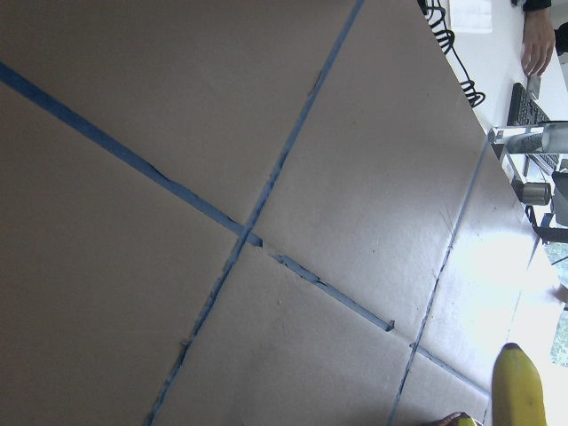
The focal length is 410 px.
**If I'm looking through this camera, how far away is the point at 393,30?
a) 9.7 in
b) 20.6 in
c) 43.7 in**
b)

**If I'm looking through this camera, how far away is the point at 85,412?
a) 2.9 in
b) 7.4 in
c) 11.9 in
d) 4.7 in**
c)

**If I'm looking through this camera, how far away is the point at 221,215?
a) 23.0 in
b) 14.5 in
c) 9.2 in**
b)

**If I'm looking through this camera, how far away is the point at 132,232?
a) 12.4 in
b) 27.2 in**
a)

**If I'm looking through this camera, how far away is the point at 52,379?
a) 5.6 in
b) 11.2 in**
b)

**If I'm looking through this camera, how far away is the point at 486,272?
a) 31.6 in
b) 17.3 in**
a)

